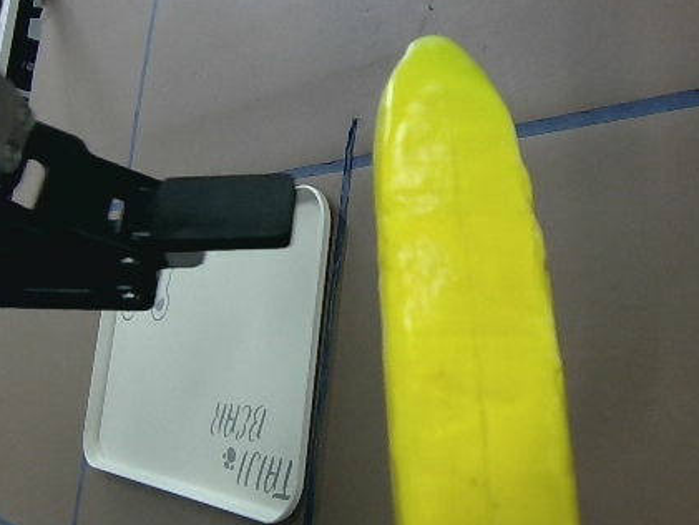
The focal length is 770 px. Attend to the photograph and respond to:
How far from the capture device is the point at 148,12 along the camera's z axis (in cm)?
96.5

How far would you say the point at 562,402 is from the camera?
0.12 meters

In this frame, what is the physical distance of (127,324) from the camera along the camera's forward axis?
856 millimetres

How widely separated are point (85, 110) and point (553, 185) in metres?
0.79

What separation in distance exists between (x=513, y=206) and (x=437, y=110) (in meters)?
0.02

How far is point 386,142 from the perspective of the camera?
13.5 centimetres

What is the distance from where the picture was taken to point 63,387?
955 mm

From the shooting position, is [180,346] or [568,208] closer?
[568,208]

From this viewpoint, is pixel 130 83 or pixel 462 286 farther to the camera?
pixel 130 83

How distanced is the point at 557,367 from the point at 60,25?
1.24 metres

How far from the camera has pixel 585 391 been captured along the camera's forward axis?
41.7 centimetres

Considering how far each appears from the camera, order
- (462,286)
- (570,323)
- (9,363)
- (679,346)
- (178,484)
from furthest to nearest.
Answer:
(9,363)
(178,484)
(570,323)
(679,346)
(462,286)

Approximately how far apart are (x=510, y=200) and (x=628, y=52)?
35.0 centimetres

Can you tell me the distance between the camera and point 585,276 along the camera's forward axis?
1.409 feet

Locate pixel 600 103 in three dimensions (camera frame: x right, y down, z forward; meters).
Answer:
(0.148, -0.094, 0.441)

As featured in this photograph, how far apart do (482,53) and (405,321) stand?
43.4 cm

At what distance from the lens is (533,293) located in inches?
4.88

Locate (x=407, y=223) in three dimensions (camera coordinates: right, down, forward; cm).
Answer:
(1.0, -0.7, 12.8)

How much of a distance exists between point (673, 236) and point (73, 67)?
0.96 m

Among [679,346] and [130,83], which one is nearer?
[679,346]

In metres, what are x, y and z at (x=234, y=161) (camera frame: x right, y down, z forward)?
(-0.108, -0.096, 0.747)

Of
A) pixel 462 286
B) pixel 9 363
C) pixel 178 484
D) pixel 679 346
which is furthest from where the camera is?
pixel 9 363

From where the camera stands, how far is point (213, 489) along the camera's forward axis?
0.67 metres
